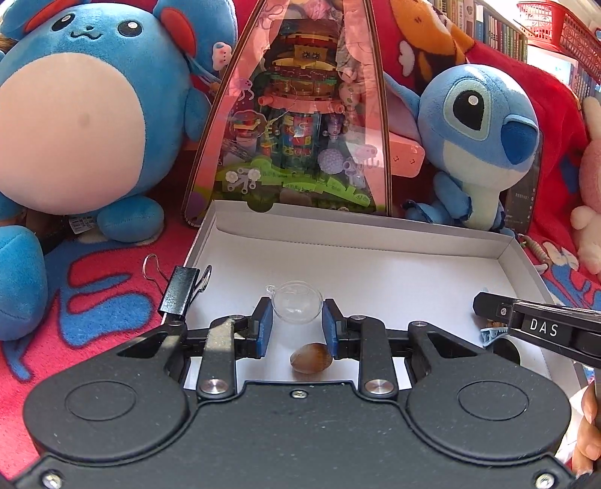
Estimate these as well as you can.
In this picture, how far from the camera is the pink triangular display house at [300, 112] (mm)? Just the number. Answer: 190
Depth estimate for the round blue plush at [82, 112], please. In mm, please. Just the number. Answer: 122
What distance separates the shallow white cardboard box at [375, 240] from the camera (mm)? Just the number. Answer: 226
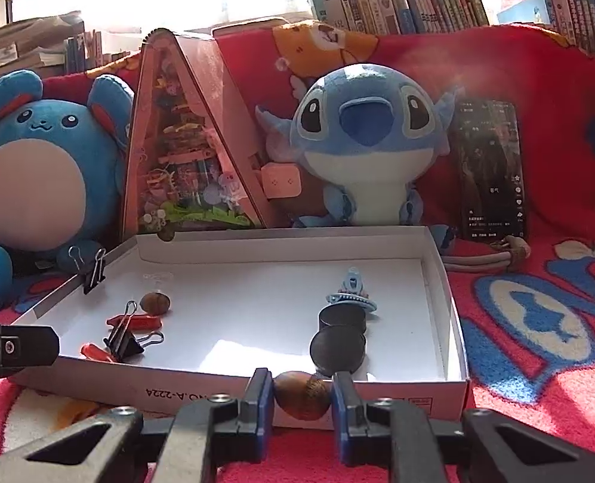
In this picture, how far from the camera is the brown nut at [302, 395] (mm)? Just the number. Answer: 128
Depth estimate for point [292, 214], please. In mm, please. Just the number. Answer: 428
What distance separates point [314, 362] from the camera (mm)? Just the number. Answer: 258
